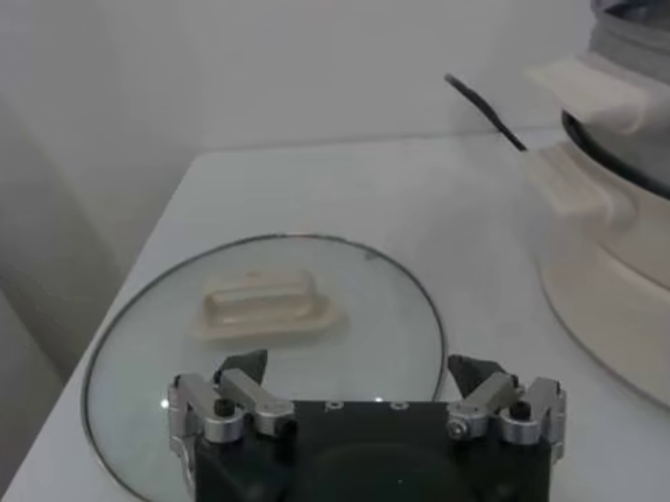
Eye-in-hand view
(1) camera to pixel (112, 127) distance pls
Solution: approximately 62.3 cm
(2) whether pixel (187, 345) is farther from the viewer than pixel (663, 87)
Write 1 for yes and 0 for no.
Solution: 1
(3) State how much farther from the camera pixel (438, 360) is than pixel (496, 464).
Solution: approximately 20.2 cm
(4) How far is pixel (663, 87) from pixel (7, 199)?
Solution: approximately 81.2 cm
(5) What is the distance between pixel (438, 360) and pixel (496, 464), measured point to point?
Solution: approximately 20.5 cm
(6) Looking at this photo, what's the depth of pixel (7, 199)?
Solution: approximately 68.4 cm
(7) Depth to pixel (193, 285), please.
Solution: approximately 41.6 cm
(8) what is distance between pixel (112, 127) and pixel (187, 345)
Solution: approximately 40.9 cm
